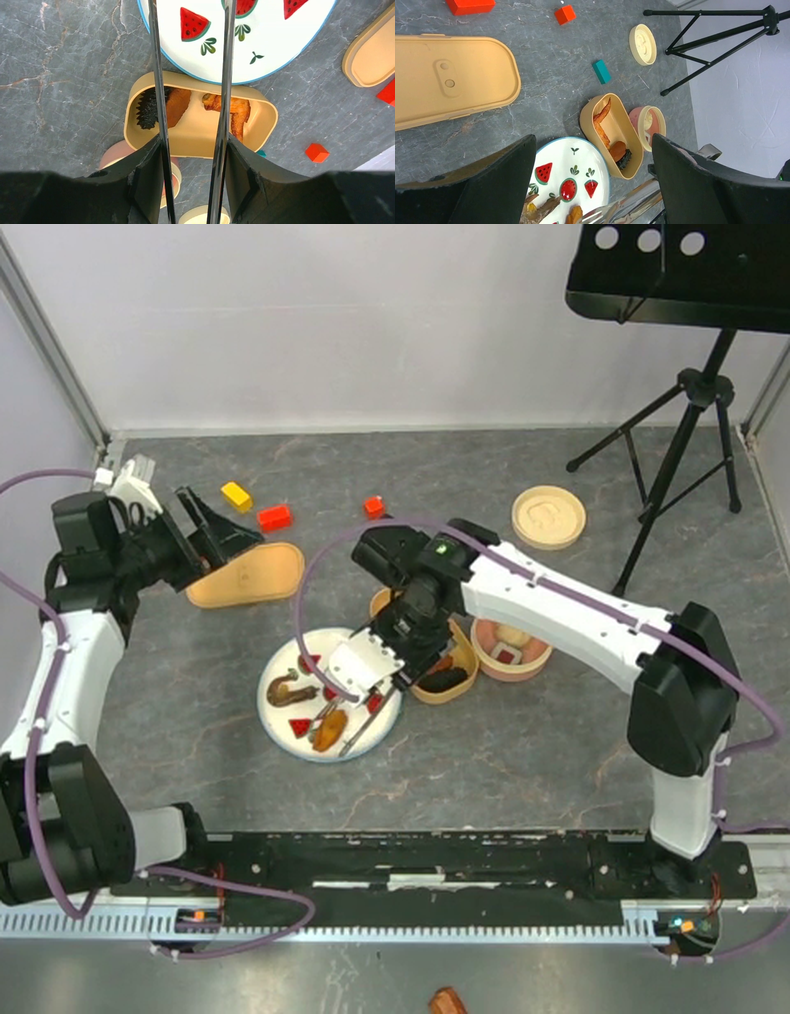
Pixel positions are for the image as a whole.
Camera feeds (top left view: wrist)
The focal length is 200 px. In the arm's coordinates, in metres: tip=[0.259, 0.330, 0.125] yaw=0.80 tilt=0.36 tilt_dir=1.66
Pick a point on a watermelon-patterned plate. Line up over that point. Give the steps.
Watermelon-patterned plate: at (270, 42)
Going straight down, the gripper lands at: (177, 86)
Gap right in the picture ≈ 0.116 m
Gap up in the picture ≈ 0.030 m
Picture right, in the arm's axes = (cos(yaw), sin(yaw)) = (cos(0.80), sin(0.80)) = (0.697, 0.717)
Picture up, in the arm's axes = (-sin(yaw), cos(yaw)) = (-0.717, 0.697)
Move = gap right × picture right + gap up × picture up = 0.116 × (0.697, 0.717) + 0.030 × (-0.717, 0.697) = (0.059, 0.104) m
Goal = tip + move = (0.259, 0.330) + (0.059, 0.104) = (0.318, 0.434) m
Distance to move = √(0.059² + 0.104²) = 0.120 m
Already lined up (within 0.02 m)? 0.120 ≥ 0.02, so no
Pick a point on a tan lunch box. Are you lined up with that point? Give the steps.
Tan lunch box: at (195, 135)
Going straight down, the gripper lands at: (177, 86)
Gap right in the picture ≈ 0.027 m
Gap up in the picture ≈ -0.101 m
Picture right, in the arm's axes = (cos(yaw), sin(yaw)) = (cos(0.80), sin(0.80)) = (0.697, 0.717)
Picture up, in the arm's axes = (-sin(yaw), cos(yaw)) = (-0.717, 0.697)
Move = gap right × picture right + gap up × picture up = 0.027 × (0.697, 0.717) + (-0.101) × (-0.717, 0.697) = (0.091, -0.051) m
Goal = tip + move = (0.259, 0.330) + (0.091, -0.051) = (0.350, 0.279) m
Distance to move = √(0.091² + (-0.051)²) = 0.104 m
Lined up (within 0.02 m)? 0.104 ≥ 0.02, so no
